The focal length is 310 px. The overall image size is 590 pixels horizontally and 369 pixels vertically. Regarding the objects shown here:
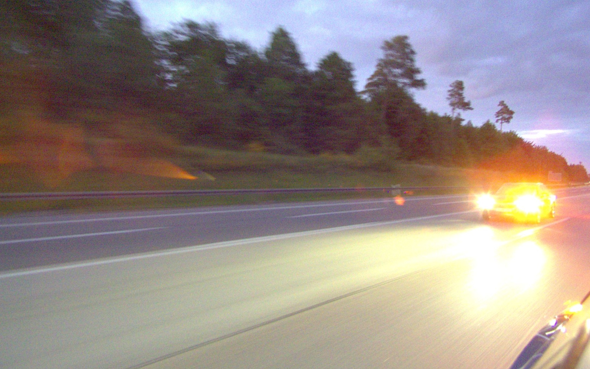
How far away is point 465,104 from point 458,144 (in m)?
10.1

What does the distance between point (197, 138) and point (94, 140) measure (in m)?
11.2

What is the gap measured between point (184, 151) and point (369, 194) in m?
15.2

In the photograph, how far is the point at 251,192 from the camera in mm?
19877

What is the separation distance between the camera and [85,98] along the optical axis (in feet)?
91.3

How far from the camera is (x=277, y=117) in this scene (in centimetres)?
3953

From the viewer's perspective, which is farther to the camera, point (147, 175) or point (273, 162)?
point (273, 162)

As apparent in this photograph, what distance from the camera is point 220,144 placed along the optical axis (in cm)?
3216

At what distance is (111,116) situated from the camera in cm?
2612

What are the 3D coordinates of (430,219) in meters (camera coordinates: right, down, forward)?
(5.13, 1.28, 11.91)

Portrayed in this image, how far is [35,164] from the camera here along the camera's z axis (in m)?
17.0

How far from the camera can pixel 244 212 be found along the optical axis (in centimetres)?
1420

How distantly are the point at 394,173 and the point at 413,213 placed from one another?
25728 millimetres

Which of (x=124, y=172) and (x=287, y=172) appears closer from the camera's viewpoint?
(x=124, y=172)

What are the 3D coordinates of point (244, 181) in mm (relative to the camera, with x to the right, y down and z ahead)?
(-3866, -241, 23799)

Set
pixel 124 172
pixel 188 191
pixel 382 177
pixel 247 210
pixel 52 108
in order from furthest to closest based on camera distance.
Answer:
pixel 382 177 → pixel 52 108 → pixel 124 172 → pixel 188 191 → pixel 247 210

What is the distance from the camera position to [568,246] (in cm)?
713

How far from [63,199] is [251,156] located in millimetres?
15211

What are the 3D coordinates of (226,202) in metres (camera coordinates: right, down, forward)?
(-4.00, 1.01, 18.24)

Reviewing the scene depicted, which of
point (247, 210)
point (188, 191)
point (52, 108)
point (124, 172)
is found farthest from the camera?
point (52, 108)

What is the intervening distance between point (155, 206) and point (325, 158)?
67.2 ft

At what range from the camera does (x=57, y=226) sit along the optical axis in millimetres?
9742

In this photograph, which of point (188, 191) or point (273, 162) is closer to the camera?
point (188, 191)
